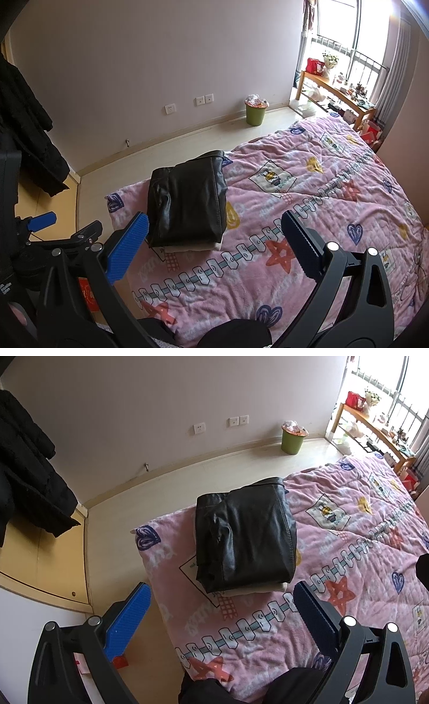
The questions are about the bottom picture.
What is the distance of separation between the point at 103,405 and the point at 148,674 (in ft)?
5.357

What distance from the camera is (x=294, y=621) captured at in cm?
48.4

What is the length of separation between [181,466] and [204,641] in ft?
4.367

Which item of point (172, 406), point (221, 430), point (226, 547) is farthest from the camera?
point (221, 430)

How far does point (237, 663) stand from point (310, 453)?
1.849 m

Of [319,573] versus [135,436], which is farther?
[135,436]

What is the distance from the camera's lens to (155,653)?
805 millimetres

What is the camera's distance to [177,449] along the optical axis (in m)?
1.306

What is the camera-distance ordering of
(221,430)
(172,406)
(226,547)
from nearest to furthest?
(226,547) → (172,406) → (221,430)

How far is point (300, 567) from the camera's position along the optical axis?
0.562m

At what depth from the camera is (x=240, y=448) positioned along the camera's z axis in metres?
1.517

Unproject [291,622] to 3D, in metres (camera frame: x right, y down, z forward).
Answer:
(0.247, 0.299, 0.483)

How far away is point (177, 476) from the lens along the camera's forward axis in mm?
1410

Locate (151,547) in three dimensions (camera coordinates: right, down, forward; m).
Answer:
(-0.229, 0.062, 0.626)

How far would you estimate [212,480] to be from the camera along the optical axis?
1368 mm

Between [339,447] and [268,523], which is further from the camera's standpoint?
[339,447]

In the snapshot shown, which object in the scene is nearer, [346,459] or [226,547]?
[226,547]

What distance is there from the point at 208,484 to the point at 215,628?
3.536 feet

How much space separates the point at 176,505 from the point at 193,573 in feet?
2.612

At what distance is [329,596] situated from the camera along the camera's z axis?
50.8 centimetres

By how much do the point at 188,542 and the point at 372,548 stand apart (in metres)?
0.788

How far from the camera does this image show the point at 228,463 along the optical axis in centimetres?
145.2

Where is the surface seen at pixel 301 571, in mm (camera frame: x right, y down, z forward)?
(299, 145, 556)
